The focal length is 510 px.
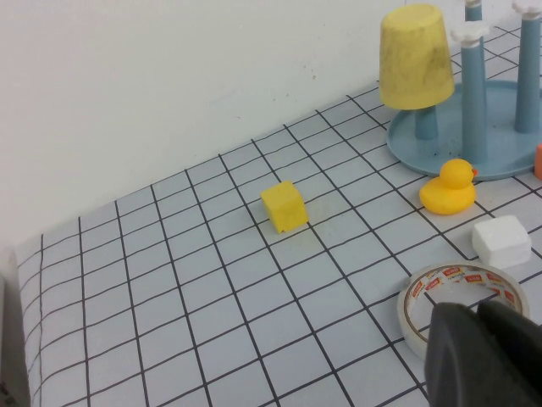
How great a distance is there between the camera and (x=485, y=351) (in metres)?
0.090

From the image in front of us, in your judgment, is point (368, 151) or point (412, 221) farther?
point (368, 151)

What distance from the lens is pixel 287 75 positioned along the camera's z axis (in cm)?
67.9

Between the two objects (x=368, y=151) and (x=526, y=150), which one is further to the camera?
(x=368, y=151)

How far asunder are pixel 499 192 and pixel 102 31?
1.464ft

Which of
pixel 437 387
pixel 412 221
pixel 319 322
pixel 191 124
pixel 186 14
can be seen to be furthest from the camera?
pixel 191 124

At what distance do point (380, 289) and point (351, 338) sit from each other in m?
0.055

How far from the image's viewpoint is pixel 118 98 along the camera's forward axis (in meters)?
0.611

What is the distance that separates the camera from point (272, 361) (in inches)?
16.31

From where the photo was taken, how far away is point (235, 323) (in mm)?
456

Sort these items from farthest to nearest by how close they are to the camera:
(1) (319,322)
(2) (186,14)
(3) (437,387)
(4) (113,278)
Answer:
(2) (186,14)
(4) (113,278)
(1) (319,322)
(3) (437,387)

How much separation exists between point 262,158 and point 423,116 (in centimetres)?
20.1

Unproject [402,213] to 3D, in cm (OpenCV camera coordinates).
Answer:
(12.8, 0.4, 50.7)

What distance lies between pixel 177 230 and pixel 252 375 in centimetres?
22.5

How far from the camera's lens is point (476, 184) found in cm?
51.2

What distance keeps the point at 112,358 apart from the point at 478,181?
1.263ft

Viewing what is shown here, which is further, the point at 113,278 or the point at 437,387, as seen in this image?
the point at 113,278

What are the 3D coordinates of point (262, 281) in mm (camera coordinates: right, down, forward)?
(-10, 69, 486)

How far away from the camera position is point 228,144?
69.6 centimetres

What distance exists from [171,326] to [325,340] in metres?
0.147

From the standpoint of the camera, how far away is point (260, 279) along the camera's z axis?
489mm

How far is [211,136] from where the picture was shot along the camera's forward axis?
2.230 ft

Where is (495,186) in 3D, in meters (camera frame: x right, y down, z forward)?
(0.216, -0.022, 0.502)
